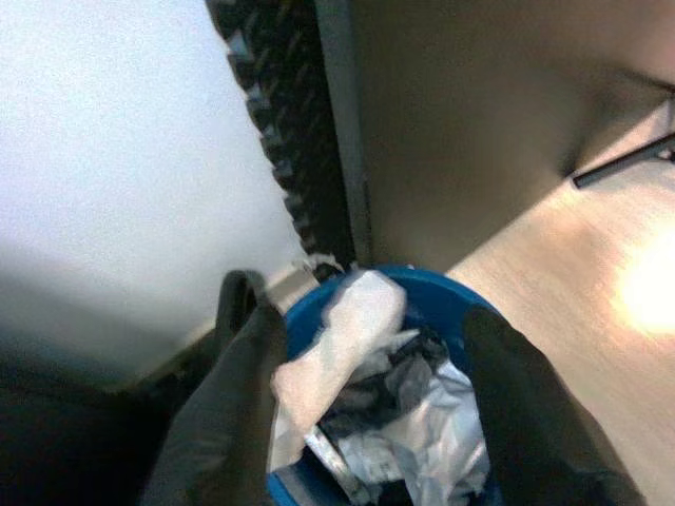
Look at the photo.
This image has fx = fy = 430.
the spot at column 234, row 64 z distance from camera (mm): 401
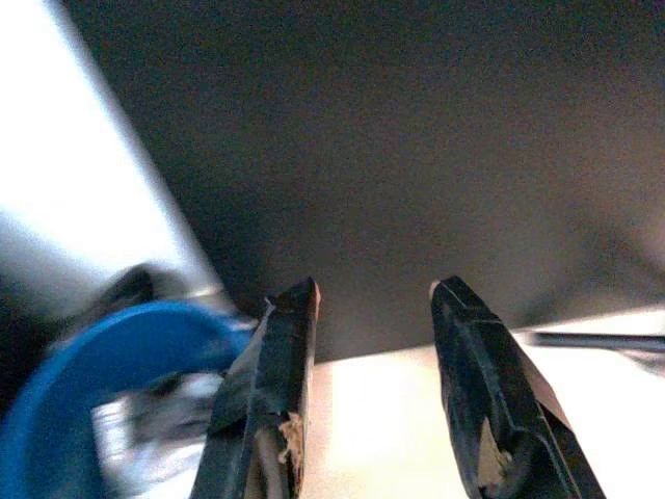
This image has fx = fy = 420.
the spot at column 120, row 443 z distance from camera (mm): 611
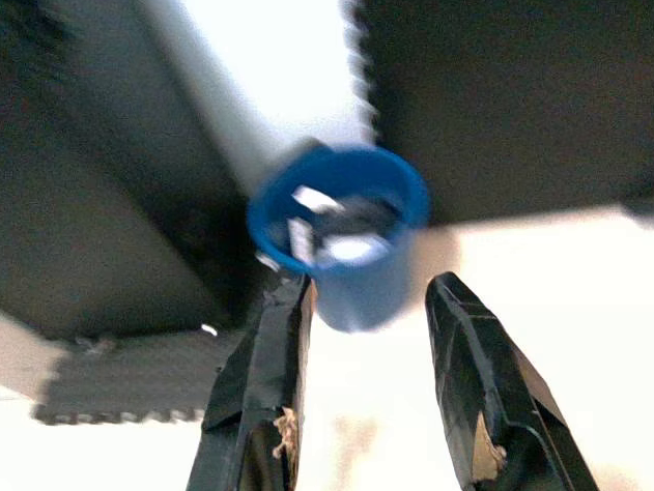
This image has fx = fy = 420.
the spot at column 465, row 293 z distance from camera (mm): 92
